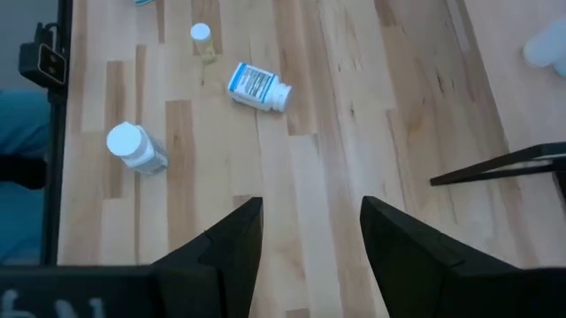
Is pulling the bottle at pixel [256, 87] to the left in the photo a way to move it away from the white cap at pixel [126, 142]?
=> No
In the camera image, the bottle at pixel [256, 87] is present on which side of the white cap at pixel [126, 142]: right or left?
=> Right
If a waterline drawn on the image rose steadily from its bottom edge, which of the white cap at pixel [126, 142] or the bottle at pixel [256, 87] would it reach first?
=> The white cap
